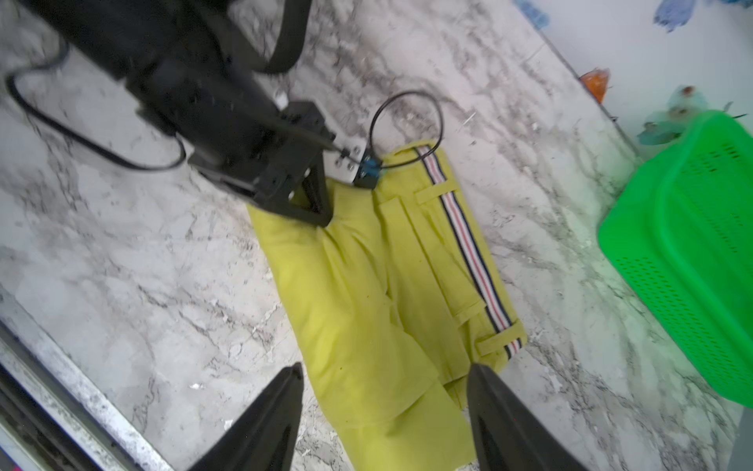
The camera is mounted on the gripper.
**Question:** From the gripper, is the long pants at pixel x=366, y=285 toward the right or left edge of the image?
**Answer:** Left.

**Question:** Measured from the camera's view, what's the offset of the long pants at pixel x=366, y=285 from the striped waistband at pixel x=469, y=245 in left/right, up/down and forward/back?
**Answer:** 117 millimeters left, 31 millimeters down, 68 millimeters back.

